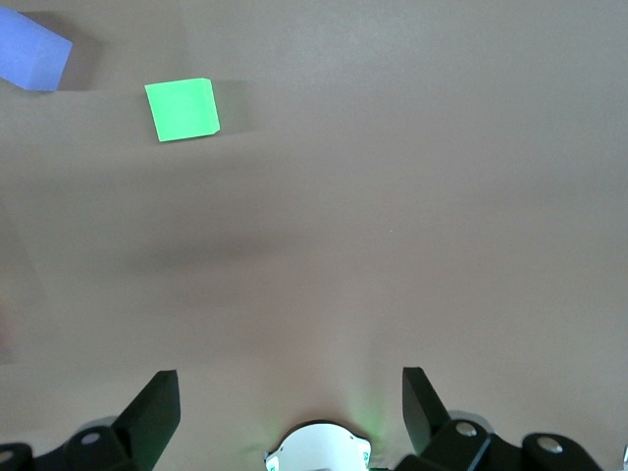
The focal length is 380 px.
Operator: At what distance from the camera does the point at 457,184 appear? I need it in cm.
Robot: 53.8
Operator: Using depth, how far is the point at 128,349 from the point at 244,195? I need it in cm.
Robot: 30.3
Operator: Judging by depth only, is the point at 128,349 nearer to the viewer than the point at 150,67?
Robot: No
Operator: Could you estimate how far the point at 86,188 is from the camera? I need it in cm.
Robot: 48.6
Operator: Answer this for the image: the point at 244,195 closer to the camera than the point at 272,419?
Robot: Yes
Operator: How far is the point at 439,155 from where the picture was taken? I need it in cm.
Robot: 52.0
